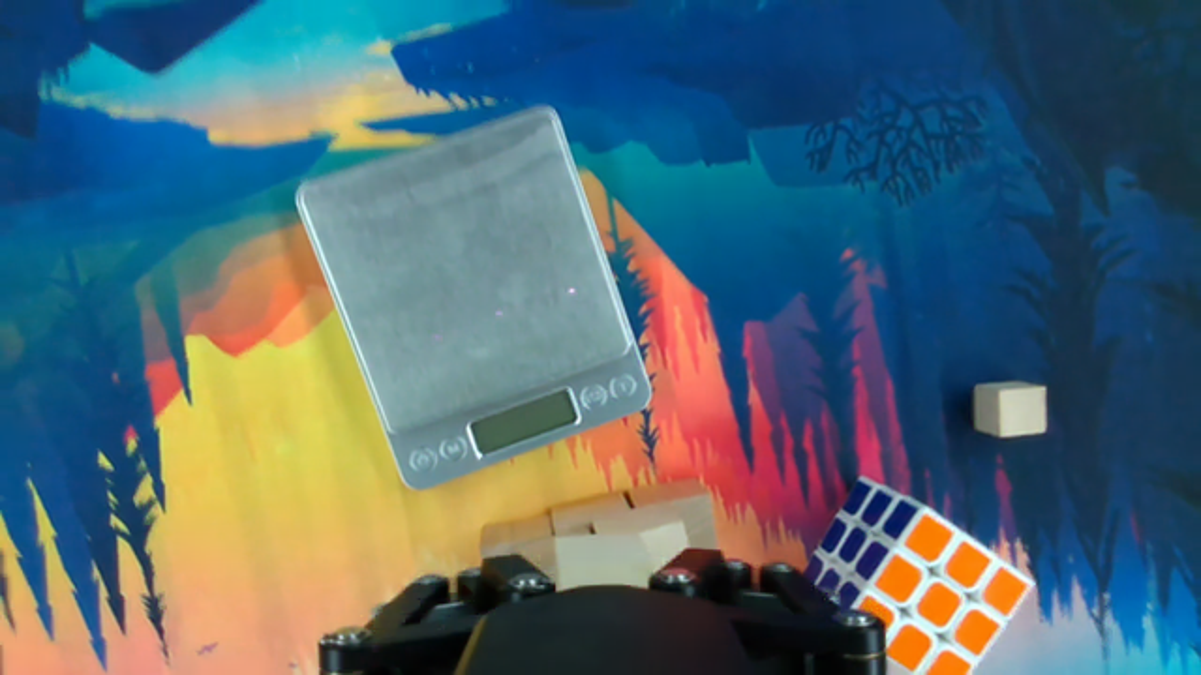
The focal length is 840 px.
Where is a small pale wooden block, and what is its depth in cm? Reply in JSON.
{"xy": [573, 516], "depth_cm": 33.8}
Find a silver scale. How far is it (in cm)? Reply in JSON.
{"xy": [453, 227], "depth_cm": 32.9}
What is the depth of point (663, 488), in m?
0.35
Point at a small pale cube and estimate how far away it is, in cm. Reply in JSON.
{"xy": [1006, 402], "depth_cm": 35.2}
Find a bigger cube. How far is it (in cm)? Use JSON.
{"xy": [897, 563], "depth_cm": 31.5}
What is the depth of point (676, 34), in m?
0.34
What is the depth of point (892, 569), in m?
0.32
